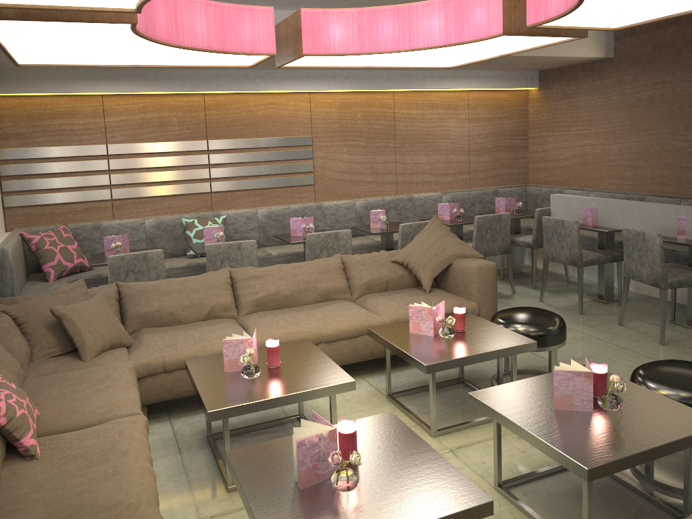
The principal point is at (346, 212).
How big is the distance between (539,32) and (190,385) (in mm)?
2500

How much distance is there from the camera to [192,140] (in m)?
5.70

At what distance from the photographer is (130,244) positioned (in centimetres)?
541

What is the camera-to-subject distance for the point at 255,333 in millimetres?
2924

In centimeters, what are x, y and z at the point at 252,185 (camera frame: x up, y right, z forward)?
(27, -93, 596)

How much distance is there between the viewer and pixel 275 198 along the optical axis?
6.09m

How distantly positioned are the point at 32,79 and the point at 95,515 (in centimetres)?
420

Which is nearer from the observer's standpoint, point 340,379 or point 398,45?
point 340,379

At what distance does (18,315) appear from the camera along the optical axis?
318cm

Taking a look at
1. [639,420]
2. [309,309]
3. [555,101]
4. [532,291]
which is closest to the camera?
[639,420]

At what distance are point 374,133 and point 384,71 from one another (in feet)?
2.18

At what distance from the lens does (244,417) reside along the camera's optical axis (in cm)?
326

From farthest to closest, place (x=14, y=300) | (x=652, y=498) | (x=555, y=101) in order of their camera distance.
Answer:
(x=555, y=101)
(x=14, y=300)
(x=652, y=498)

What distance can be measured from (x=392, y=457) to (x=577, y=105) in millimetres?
5434

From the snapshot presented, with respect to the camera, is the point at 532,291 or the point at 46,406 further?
the point at 532,291

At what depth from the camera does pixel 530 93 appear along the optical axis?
7152mm

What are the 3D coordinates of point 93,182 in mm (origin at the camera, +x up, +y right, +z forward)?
(268, -2278, 5391)

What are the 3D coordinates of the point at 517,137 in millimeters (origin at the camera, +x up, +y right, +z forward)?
(902, 2062, 7191)

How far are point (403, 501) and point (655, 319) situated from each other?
11.8ft

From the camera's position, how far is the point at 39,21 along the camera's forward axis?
1.95 metres

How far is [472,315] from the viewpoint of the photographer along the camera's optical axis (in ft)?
11.6

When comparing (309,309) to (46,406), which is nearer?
(46,406)

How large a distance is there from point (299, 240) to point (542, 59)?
119 inches
